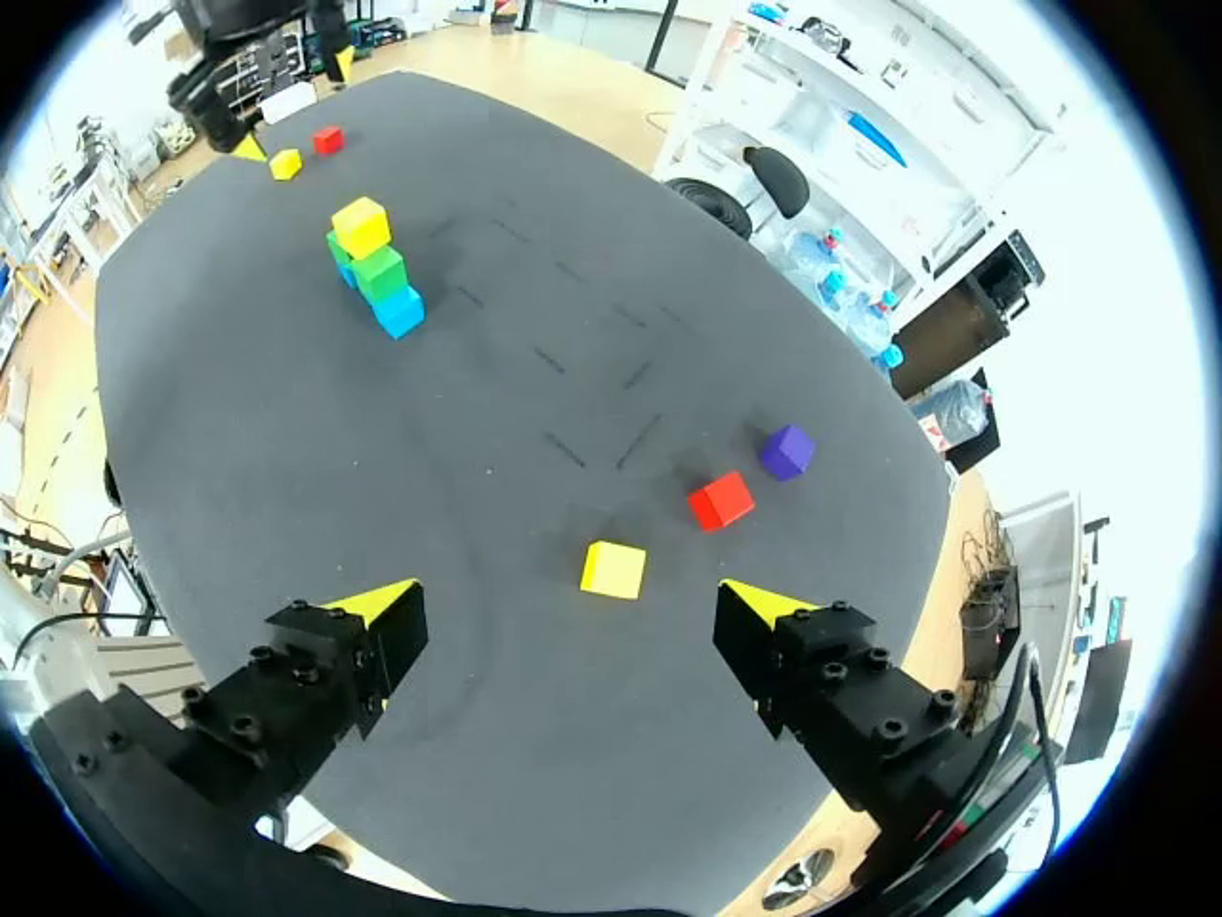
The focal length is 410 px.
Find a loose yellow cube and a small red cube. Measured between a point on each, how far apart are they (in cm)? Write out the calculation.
Loose yellow cube: pixel (611, 570), depth ≈ 23.1 cm
Small red cube: pixel (720, 501), depth ≈ 25.9 cm
Difference across the image ≈ 8.4 cm
Depth difference = 25.9 - 23.1 = 2.8 cm
Straight-line distance = √(difference across the image² + depth difference²) = √(8.4² + 2.8²) = 8.9 cm
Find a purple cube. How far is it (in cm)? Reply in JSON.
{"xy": [783, 453], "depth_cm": 28.4}
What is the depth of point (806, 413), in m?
0.34
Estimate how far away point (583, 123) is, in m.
1.66
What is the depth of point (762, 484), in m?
0.31
